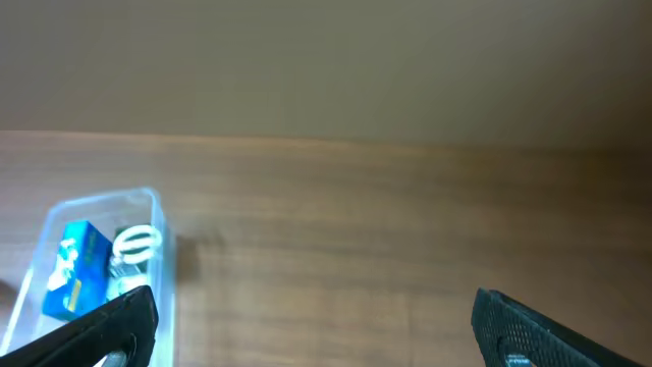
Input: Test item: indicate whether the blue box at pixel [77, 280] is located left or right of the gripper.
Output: Left!
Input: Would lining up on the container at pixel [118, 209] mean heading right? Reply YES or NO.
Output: NO.
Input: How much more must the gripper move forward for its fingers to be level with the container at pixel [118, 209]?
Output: 29.8 centimetres ahead.
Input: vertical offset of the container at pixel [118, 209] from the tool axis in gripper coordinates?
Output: The gripper should go 13.7 centimetres down.
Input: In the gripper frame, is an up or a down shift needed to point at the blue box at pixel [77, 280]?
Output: It's down in the gripper's frame.
